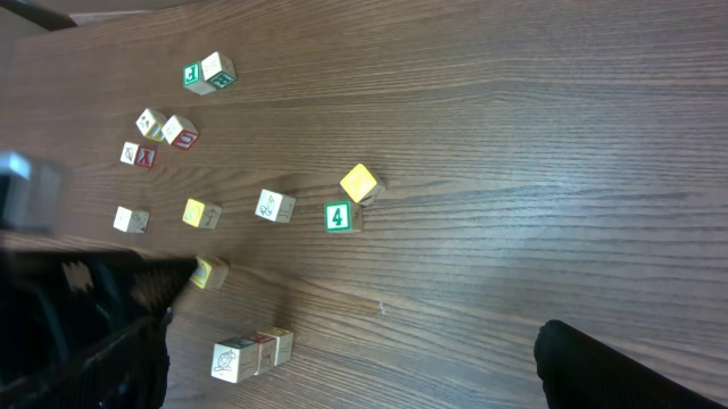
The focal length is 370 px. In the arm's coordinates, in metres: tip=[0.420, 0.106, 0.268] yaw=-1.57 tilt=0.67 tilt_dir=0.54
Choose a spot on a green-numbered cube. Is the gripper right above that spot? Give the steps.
Green-numbered cube: at (342, 211)
Spot straight below the gripper: (471, 276)
Offset right in the picture ≈ -0.121 m
Offset up in the picture ≈ 0.063 m
Picture right, in the arm's axes = (cos(yaw), sin(yaw)) = (cos(-1.57), sin(-1.57)) = (0.001, -1.000)
Picture up, in the arm's axes = (-sin(yaw), cos(yaw)) = (1.000, 0.001)
Move = offset right * picture right + offset up * picture up = -0.121 * (0.001, -1.000) + 0.063 * (1.000, 0.001) = (0.063, 0.121) m
New position = tip + move = (0.420, 0.106) + (0.063, 0.121) = (0.483, 0.227) m
Length of the move = sqrt(0.063^2 + 0.121^2) = 0.136 m
Lined up (within 0.02 m)? 0.136 >= 0.02, so no
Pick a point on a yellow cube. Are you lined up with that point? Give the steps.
Yellow cube: at (362, 185)
Spot straight below the gripper: (471, 276)
Offset right in the picture ≈ -0.100 m
Offset up in the picture ≈ 0.089 m
Picture right, in the arm's axes = (cos(yaw), sin(yaw)) = (cos(-1.57), sin(-1.57)) = (0.001, -1.000)
Picture up, in the arm's axes = (-sin(yaw), cos(yaw)) = (1.000, 0.001)
Move = offset right * picture right + offset up * picture up = -0.100 * (0.001, -1.000) + 0.089 * (1.000, 0.001) = (0.089, 0.100) m
New position = tip + move = (0.420, 0.106) + (0.089, 0.100) = (0.509, 0.206) m
Length of the move = sqrt(0.089^2 + 0.100^2) = 0.134 m
Lined up (within 0.02 m)? 0.134 >= 0.02, so no
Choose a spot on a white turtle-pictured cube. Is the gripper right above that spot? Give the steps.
White turtle-pictured cube: at (274, 209)
Spot straight below the gripper: (471, 276)
Offset right in the picture ≈ -0.206 m
Offset up in the picture ≈ 0.069 m
Picture right, in the arm's axes = (cos(yaw), sin(yaw)) = (cos(-1.57), sin(-1.57)) = (0.001, -1.000)
Picture up, in the arm's axes = (-sin(yaw), cos(yaw)) = (1.000, 0.001)
Move = offset right * picture right + offset up * picture up = -0.206 * (0.001, -1.000) + 0.069 * (1.000, 0.001) = (0.069, 0.206) m
New position = tip + move = (0.420, 0.106) + (0.069, 0.206) = (0.489, 0.312) m
Length of the move = sqrt(0.069^2 + 0.206^2) = 0.217 m
Lined up (within 0.02 m)? 0.217 >= 0.02, so no
